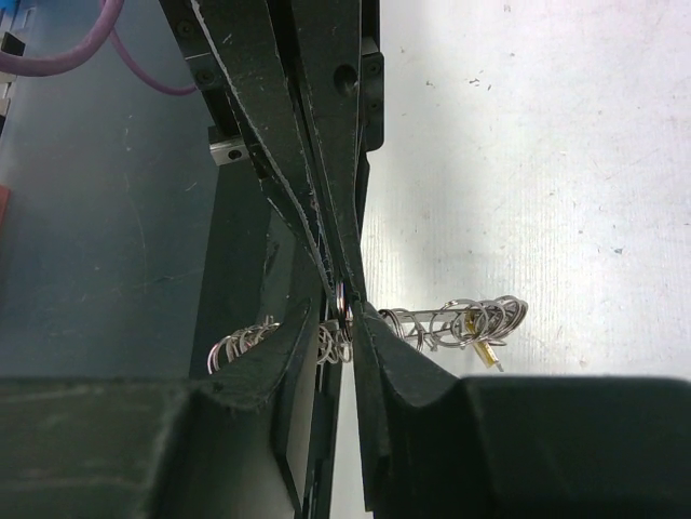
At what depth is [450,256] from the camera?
0.37 m

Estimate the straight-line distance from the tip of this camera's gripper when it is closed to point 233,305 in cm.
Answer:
29.6

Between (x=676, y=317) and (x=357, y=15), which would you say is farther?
(x=676, y=317)

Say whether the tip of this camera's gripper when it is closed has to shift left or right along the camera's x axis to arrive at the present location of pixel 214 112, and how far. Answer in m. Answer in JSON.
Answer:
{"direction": "left", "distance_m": 0.051}

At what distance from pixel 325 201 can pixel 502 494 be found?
12.2 cm

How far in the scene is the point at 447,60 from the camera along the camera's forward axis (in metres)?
0.42

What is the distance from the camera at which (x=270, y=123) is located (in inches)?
5.34

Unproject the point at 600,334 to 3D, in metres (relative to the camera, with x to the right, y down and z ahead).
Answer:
(0.199, 0.059, 0.326)

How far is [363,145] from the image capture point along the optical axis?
0.631ft

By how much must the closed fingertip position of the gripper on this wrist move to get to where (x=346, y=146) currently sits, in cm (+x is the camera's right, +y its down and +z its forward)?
(0.4, -5.6, -0.9)

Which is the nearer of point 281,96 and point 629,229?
point 281,96

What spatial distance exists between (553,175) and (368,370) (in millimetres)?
337

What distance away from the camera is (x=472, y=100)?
40.2 centimetres

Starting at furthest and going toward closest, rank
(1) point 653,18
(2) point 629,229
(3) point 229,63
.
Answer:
(1) point 653,18, (2) point 629,229, (3) point 229,63

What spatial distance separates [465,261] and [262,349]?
29.8 centimetres

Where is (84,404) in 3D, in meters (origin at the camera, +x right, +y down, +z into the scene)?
(-0.020, 0.011, 0.032)

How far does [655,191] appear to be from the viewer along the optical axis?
0.34 metres

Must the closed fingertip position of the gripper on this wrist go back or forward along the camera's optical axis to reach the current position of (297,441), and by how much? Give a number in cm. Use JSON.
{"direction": "back", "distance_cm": 6.4}

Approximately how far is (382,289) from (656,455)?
355 mm

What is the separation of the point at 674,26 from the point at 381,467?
47.1cm

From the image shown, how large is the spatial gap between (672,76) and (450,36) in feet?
0.64

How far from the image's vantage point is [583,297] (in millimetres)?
335

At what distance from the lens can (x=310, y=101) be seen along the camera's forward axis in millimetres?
135

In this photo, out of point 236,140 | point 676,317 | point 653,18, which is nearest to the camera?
point 236,140

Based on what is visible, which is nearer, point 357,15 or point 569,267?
point 357,15

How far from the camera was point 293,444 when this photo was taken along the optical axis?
0.252ft

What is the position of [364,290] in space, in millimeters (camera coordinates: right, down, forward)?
(8, 11, 152)
